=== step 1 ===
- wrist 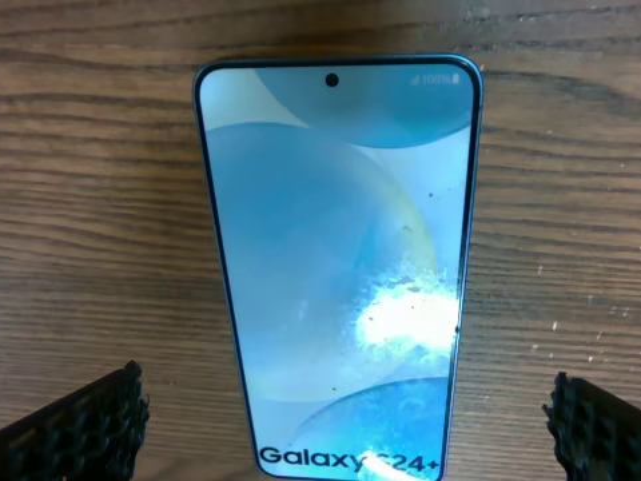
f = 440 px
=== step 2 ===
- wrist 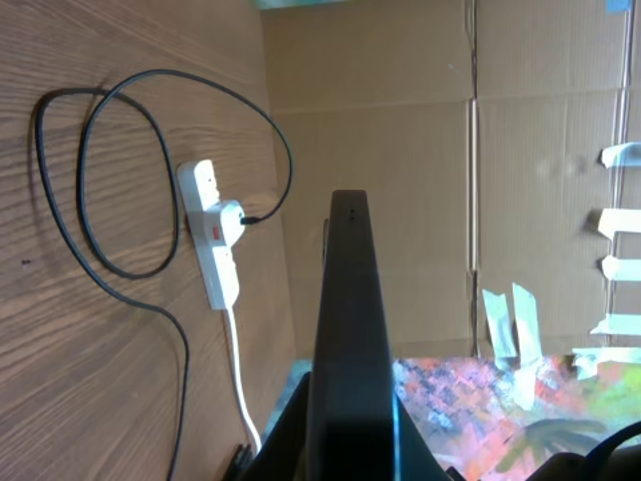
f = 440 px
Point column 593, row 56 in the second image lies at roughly 828 mm from the camera.
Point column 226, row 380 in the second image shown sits 663 mm from the camera.
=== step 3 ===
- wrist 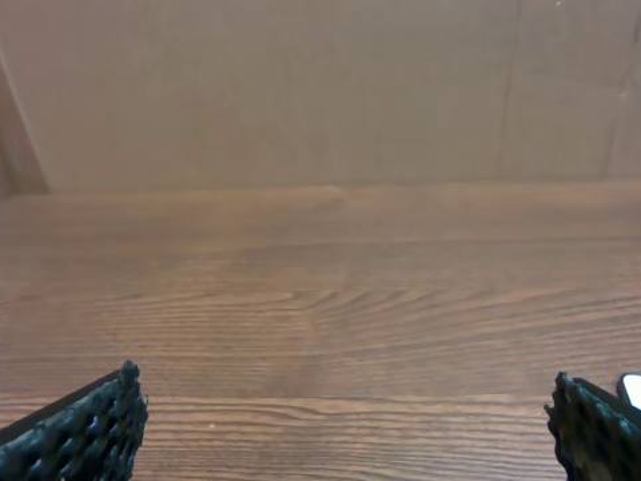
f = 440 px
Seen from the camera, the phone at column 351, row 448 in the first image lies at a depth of 164 mm.
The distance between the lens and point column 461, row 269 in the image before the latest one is 979 mm.
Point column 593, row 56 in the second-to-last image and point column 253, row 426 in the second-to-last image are 956 mm apart.
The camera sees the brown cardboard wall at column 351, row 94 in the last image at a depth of 566 mm.
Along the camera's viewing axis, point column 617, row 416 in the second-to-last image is 1030 mm out.
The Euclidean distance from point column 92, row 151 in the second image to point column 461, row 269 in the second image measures 798 mm.
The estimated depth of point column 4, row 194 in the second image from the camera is 308 mm.
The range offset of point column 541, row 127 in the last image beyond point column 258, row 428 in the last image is 272 mm.
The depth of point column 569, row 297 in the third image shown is 366 mm.
